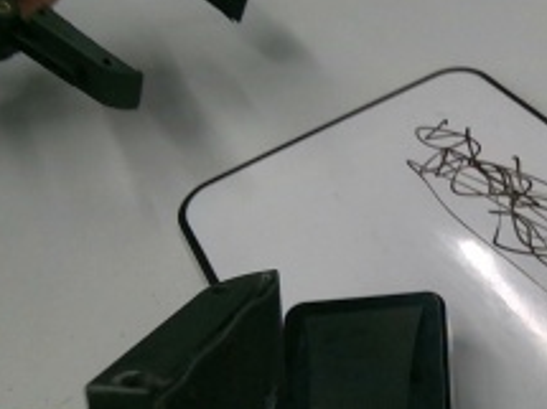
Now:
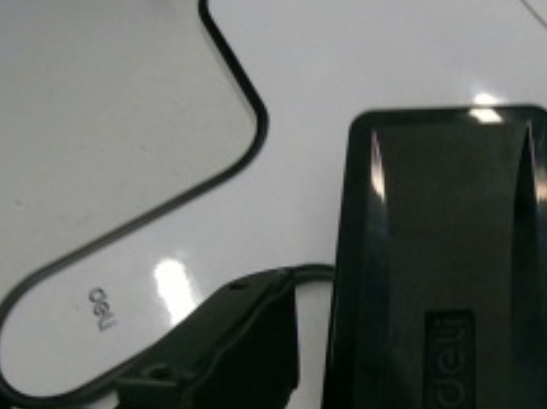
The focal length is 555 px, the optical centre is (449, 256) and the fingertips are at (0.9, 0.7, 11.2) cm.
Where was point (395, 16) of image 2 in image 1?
[336, 217]
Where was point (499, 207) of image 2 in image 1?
[398, 376]
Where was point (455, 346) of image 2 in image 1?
out of view
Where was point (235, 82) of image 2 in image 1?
[203, 276]
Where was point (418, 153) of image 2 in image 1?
[335, 336]
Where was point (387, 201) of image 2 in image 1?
[310, 377]
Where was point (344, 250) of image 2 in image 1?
out of view
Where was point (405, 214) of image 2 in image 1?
[324, 386]
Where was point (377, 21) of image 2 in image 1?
[322, 222]
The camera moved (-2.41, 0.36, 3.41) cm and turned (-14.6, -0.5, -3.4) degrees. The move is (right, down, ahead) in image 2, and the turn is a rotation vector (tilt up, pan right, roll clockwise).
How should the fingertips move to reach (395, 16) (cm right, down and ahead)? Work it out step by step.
In image 1: (336, 217)
Lens distortion: small
Corrected for the turn = (336, 217) rotated by (14.6, 0.5, 3.4) degrees = (342, 62)
Disparity in x = 342 - 395 = -53 px
Pixels from centre = 342 - 449 = -107 px
Depth = (focal length × move right - pixels from centre × move ahead) / disparity = (555 × (-2.41) - (-107) × 3.41) / (-53) = (-1337.55 - (-364.87)) / (-53) = -972.68 / (-53) = 18.4 cm
Right of the camera = (x - centre x) × depth / focal length = (395 - 449) × 18.4 / 555 = -1.8 cm
Down from the camera = (y - centre y) × depth / focal length = (16 - 256) × 18.4 / 555 = -8.0 cm
Offset = (right, down, depth) - fingertips = (-1.8, -8.0, 18.4) - (0.9, 0.7, 11.2) = (-2.7, -8.7, 7.2) cm
Between the fingers? no
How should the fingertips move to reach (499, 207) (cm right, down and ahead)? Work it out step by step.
In image 1: (398, 376)
Lens distortion: small
Corrected for the turn = (398, 376) rotated by (14.6, 0.5, 3.4) degrees = (401, 230)
Disparity in x = 401 - 499 = -98 px
Pixels from centre = 401 - 449 = -48 px
Depth = (focal length × move right - pixels from centre × move ahead) / disparity = (555 × (-2.41) - (-48) × 3.41) / (-98) = (-1337.55 - (-163.68)) / (-98) = -1173.87 / (-98) = 12.0 cm
Right of the camera = (x - centre x) × depth / focal length = (499 - 449) × 12.0 / 555 = 1.1 cm
Down from the camera = (y - centre y) × depth / focal length = (207 - 256) × 12.0 / 555 = -1.1 cm
Offset = (right, down, depth) - fingertips = (1.1, -1.1, 12.0) - (0.9, 0.7, 11.2) = (0.2, -1.8, 0.8) cm
Between the fingers? maybe
